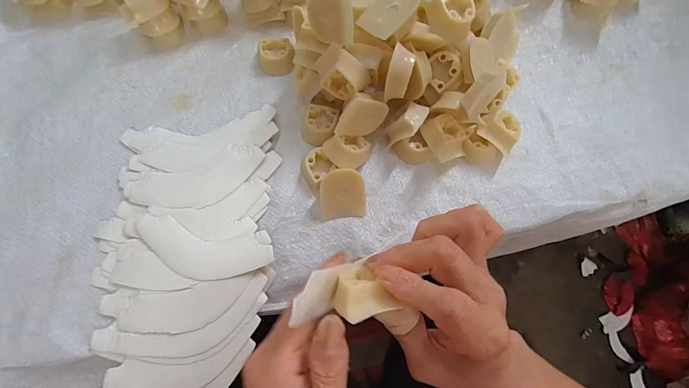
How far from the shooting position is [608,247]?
3.345 ft

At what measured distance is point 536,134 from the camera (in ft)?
1.07

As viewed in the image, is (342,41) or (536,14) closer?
(342,41)

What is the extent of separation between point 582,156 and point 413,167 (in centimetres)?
16.9

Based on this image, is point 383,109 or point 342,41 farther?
point 383,109

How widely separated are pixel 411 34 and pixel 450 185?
139 millimetres

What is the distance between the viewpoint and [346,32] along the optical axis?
249mm

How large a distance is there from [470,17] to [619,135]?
0.20 m

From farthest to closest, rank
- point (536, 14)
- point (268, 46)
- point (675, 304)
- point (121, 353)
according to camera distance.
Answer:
point (675, 304)
point (536, 14)
point (268, 46)
point (121, 353)

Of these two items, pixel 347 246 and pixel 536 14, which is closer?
pixel 347 246

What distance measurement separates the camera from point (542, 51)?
0.36 meters

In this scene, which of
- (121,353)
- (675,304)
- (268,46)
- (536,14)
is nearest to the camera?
(121,353)

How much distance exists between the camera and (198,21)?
1.134 ft

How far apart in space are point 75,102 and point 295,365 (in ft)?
1.09

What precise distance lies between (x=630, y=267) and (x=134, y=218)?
51.22 inches

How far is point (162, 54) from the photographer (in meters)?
0.34

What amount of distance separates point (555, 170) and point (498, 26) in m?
0.15

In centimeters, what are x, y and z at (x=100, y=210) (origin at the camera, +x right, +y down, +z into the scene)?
(-21.5, 1.5, 28.4)

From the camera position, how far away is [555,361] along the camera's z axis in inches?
36.30

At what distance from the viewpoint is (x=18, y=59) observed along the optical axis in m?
0.33

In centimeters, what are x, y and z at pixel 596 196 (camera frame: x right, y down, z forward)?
(24.1, 0.3, 31.0)

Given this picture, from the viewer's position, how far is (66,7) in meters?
0.36

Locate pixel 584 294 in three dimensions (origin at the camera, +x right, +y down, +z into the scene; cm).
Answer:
(73.0, 30.6, 98.3)
